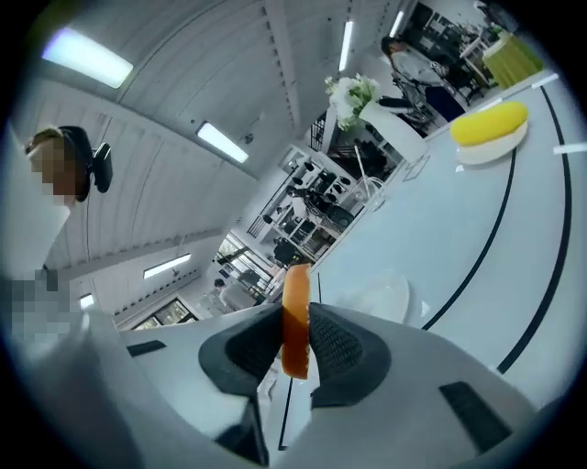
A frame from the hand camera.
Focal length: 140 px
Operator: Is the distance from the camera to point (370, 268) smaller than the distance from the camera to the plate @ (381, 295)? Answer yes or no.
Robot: No.
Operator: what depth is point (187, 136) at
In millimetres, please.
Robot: About 1329mm.
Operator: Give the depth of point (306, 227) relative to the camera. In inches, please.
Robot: About 139.2in.
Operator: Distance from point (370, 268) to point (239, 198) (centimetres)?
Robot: About 412.1cm.
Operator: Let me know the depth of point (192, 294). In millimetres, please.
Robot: About 3497mm.
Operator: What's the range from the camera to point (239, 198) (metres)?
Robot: About 3.774m.
